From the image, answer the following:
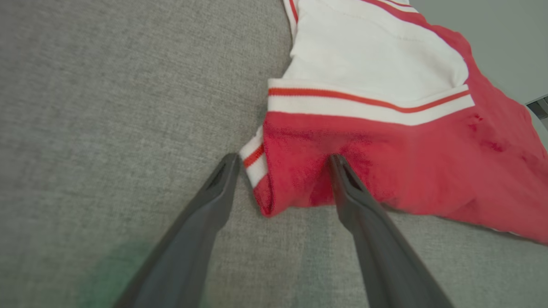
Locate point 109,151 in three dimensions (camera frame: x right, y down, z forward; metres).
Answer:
(-0.059, -0.001, 0.080)

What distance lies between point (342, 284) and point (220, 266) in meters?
0.056

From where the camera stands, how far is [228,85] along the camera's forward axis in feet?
0.354

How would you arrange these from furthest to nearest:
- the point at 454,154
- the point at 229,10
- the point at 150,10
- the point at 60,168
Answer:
1. the point at 454,154
2. the point at 229,10
3. the point at 150,10
4. the point at 60,168

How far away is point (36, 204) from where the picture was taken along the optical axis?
0.222ft

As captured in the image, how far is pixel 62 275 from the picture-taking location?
0.065m

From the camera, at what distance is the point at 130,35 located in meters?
0.097

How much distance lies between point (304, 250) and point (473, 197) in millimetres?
129

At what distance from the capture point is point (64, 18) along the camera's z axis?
0.087m

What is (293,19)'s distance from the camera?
0.467 ft

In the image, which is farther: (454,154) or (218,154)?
(454,154)

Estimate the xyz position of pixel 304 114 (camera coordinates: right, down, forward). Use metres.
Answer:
(0.014, -0.018, 0.104)

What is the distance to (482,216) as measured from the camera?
0.149m

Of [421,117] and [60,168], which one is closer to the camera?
[60,168]

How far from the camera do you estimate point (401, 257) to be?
0.061 meters

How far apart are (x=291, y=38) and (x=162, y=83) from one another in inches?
3.38

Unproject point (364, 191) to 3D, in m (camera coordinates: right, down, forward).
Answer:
(0.034, 0.014, 0.083)

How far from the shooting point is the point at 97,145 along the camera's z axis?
0.258 ft

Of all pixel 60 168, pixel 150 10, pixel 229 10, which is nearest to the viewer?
pixel 60 168

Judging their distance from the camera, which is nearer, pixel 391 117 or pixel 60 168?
pixel 60 168

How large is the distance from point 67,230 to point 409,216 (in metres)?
0.160

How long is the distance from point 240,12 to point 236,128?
0.076 m

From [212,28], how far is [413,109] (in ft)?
0.437
